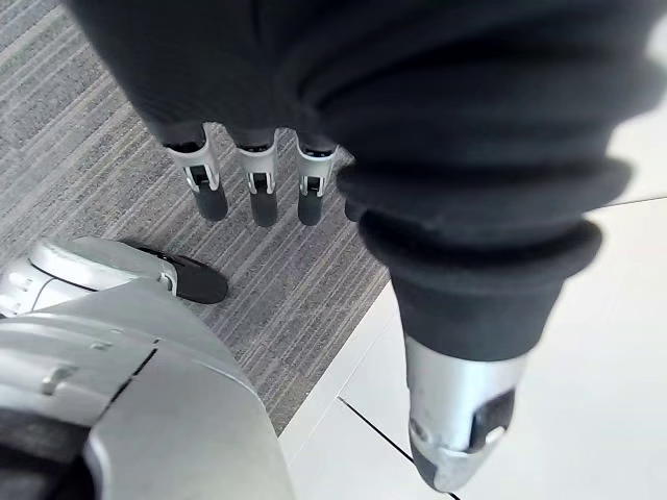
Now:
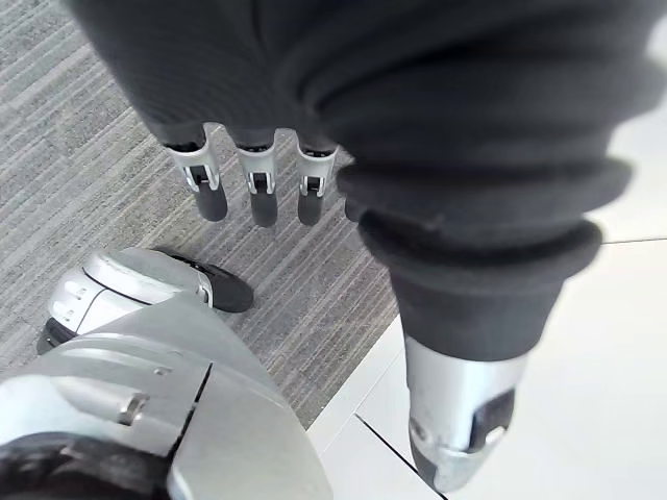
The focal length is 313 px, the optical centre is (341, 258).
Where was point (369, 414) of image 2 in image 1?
[352, 396]
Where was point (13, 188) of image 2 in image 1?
out of view
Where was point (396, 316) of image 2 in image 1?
[376, 298]
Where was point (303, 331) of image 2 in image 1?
[283, 319]
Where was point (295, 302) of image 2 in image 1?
[272, 290]
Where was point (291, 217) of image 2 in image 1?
hidden
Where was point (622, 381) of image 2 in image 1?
[590, 343]
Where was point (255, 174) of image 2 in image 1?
on the gripper
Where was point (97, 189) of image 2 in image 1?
[52, 181]
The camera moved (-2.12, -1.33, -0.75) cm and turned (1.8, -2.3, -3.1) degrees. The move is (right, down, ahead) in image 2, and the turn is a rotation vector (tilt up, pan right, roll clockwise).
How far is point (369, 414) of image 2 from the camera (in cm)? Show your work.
Same point in image 1: (352, 396)
Lens distortion: small
Corrected for the turn = (352, 396) rotated by (-1.8, 2.3, 3.1) degrees = (357, 409)
Shift in x = 357 - 369 = -12 px
Pixels from centre = 357 - 341 = 16 px
Depth = (focal length × move right - pixels from centre × move ahead) / shift = (313 × (-2.12) - 16 × (-0.75)) / (-12) = (-663.56 - (-12)) / (-12) = -651.56 / (-12) = 54.3 cm
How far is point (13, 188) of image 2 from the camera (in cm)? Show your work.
Same point in image 1: out of view, so can't triangulate
Depth ≈ 45.4 cm
